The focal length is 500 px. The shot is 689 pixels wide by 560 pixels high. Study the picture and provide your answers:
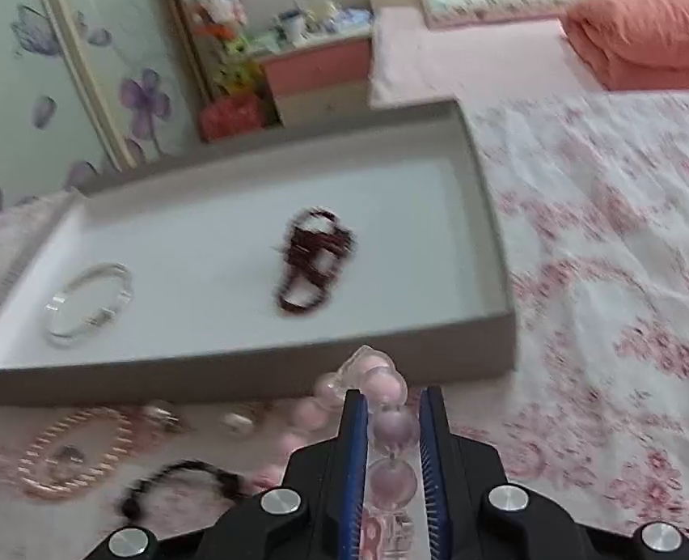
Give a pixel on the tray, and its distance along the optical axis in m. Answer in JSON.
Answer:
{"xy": [248, 379], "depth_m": 0.197}

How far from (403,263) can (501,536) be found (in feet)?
0.63

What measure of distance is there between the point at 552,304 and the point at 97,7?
188.2 cm

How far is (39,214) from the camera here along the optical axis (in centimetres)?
46.3

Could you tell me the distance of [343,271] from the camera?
259 mm

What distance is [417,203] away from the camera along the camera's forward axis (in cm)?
28.8

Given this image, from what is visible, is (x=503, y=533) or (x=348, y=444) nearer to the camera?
(x=503, y=533)

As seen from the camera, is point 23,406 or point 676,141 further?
point 676,141

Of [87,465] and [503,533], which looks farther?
[87,465]

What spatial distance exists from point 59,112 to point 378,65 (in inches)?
40.22

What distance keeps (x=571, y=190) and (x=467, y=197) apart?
0.06 meters

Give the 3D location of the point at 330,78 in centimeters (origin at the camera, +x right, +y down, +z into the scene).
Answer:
(-6.8, -80.6, 189.7)

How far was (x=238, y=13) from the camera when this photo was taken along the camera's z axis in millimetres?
1923

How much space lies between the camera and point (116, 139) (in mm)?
1570

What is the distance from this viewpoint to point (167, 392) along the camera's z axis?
21.1 cm

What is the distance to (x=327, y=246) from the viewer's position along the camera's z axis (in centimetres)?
25.6

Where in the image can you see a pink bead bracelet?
[390,430]

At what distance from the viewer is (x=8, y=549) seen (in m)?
0.17

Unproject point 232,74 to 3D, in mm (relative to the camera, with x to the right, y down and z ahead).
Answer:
(-507, -895, 2033)
